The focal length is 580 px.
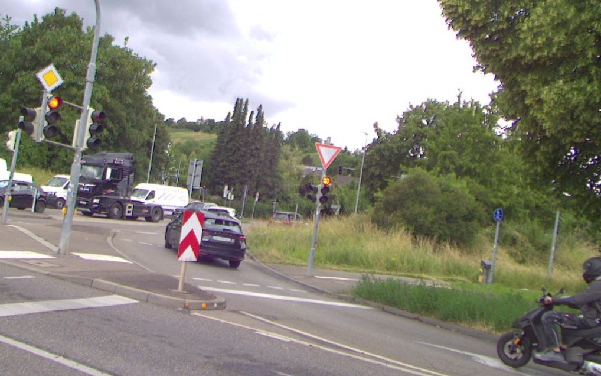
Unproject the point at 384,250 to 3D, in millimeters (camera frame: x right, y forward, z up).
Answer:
(3222, 23496, -2370)

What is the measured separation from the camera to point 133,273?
35.3 ft

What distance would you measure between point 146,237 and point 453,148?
26961 mm

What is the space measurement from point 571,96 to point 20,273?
9270 millimetres

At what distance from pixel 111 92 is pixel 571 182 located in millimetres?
53675

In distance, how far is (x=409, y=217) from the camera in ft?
88.1

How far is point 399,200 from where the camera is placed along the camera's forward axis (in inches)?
1112

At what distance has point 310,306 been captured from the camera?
11.4 m

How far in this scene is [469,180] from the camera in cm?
3396

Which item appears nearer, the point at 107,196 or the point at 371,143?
the point at 107,196

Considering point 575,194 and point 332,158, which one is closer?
point 575,194

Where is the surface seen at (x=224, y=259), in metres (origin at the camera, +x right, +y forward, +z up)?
(-2.16, 16.08, -1.93)

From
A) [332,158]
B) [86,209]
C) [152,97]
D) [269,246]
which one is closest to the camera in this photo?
[332,158]

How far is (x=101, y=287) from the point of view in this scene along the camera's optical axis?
868cm

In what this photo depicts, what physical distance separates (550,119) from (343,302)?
5723 millimetres

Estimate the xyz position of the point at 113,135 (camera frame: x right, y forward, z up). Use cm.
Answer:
(-1936, 5850, 527)

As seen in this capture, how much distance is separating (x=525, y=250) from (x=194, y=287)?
22738 mm

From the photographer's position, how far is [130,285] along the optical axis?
862cm

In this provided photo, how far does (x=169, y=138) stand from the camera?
70.9 metres

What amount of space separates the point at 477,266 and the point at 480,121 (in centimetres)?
1360

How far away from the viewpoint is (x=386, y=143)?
44830 millimetres

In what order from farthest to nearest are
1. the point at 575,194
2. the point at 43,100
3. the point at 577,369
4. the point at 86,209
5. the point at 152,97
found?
the point at 152,97 > the point at 43,100 > the point at 86,209 > the point at 575,194 > the point at 577,369

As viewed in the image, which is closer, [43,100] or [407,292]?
[407,292]
